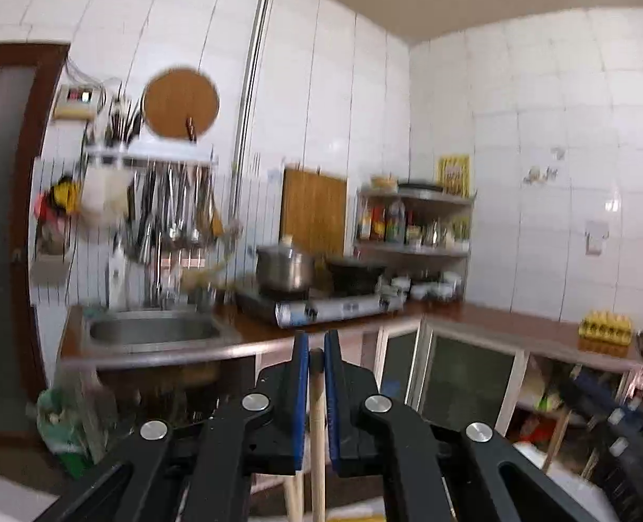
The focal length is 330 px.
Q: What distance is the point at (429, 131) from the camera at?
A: 2.152 m from the camera.
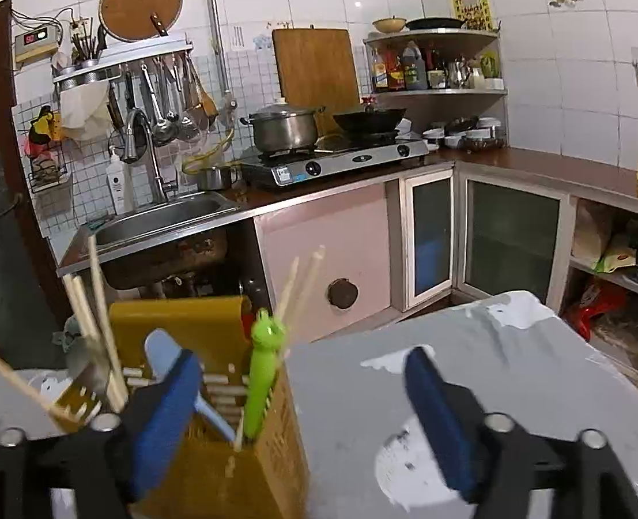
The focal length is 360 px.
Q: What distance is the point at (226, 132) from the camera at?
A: 1.435 m from the camera.
